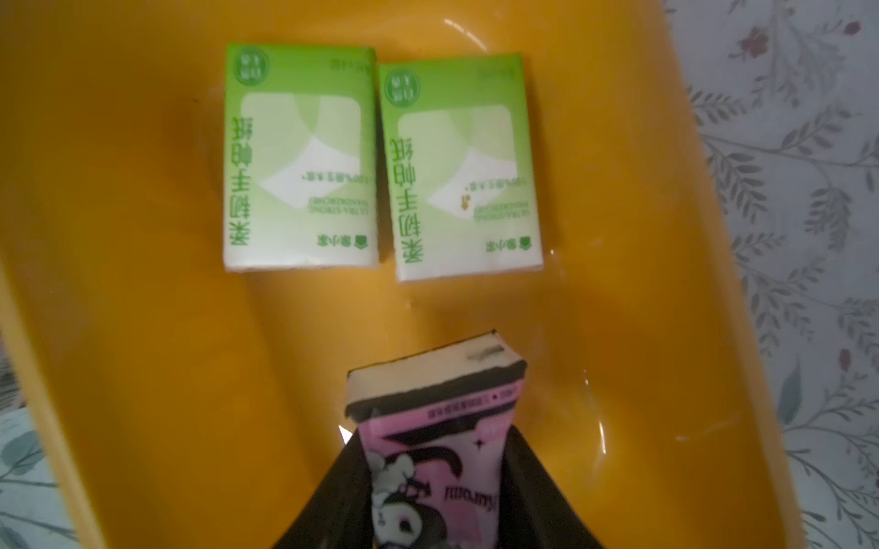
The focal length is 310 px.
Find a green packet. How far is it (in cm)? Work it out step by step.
Location: (300, 94)
Opposite edges: (224, 157), (375, 155)
Span in the image = √((375 − 224)² + (157 − 155)²) = 151 px
Real span ≈ 4.9 cm
Depth = focal length × real span ÷ span in the image = 310 × 4.9 ÷ 151 = 10.1 cm
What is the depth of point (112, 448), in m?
0.08
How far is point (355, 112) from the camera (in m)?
0.10
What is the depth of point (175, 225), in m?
0.11
